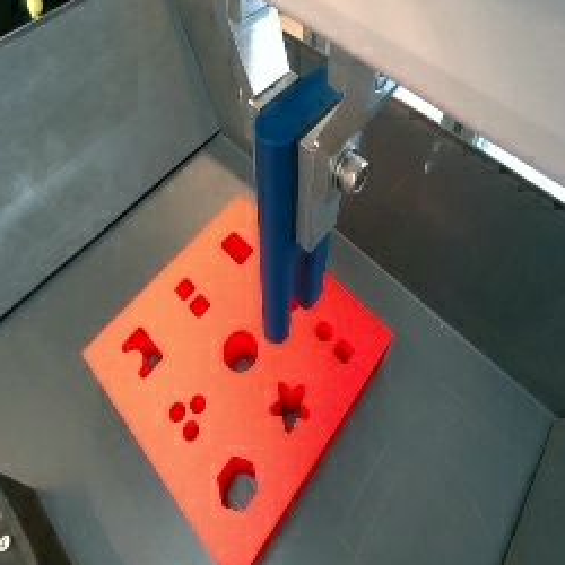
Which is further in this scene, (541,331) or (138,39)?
(138,39)

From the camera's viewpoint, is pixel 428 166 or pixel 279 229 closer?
pixel 279 229

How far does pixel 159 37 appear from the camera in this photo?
512 mm

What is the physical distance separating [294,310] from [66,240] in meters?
0.32

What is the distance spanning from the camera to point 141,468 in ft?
1.16

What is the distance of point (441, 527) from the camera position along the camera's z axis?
33.4cm

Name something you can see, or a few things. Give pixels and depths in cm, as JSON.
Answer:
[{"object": "red block", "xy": [188, 412], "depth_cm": 32.9}]

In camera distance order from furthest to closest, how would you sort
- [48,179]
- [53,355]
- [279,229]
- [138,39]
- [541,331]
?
[138,39], [48,179], [53,355], [541,331], [279,229]

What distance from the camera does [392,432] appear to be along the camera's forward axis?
373 mm

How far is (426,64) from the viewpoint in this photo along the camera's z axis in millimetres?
68

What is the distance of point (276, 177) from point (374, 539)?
30.8 cm

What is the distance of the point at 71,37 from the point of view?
449 millimetres

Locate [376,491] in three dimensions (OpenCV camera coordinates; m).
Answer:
(0.093, 0.155, 0.348)

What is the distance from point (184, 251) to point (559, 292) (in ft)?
1.26

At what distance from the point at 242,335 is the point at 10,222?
0.31 meters

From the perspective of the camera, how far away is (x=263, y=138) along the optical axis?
0.11m

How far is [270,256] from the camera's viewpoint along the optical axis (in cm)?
14.7

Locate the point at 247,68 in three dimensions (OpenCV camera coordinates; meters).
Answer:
(-0.012, -0.055, 0.120)
